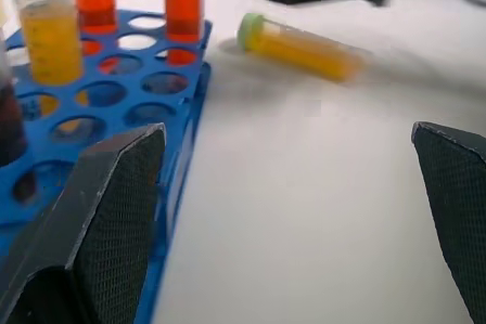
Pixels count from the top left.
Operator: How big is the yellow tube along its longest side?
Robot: It measures roughly 11.0 centimetres.
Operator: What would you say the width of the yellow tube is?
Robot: Around 3.3 centimetres across.
